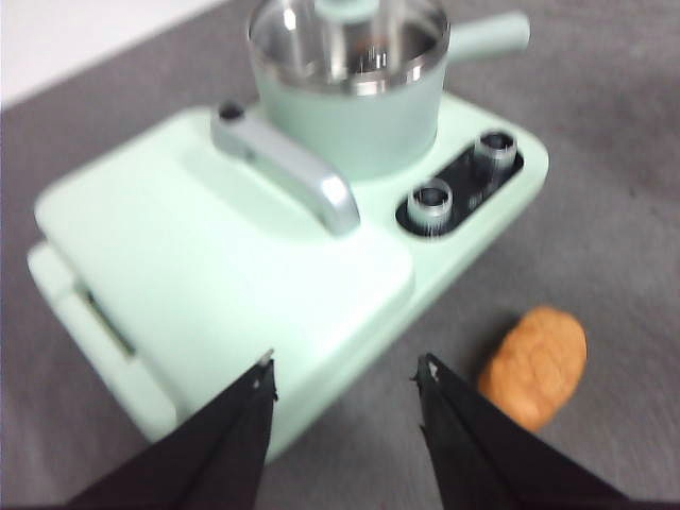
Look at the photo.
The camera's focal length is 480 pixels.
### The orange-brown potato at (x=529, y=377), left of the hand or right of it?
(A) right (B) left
(A)

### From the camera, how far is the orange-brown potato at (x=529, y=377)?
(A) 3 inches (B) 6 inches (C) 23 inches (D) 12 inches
(D)

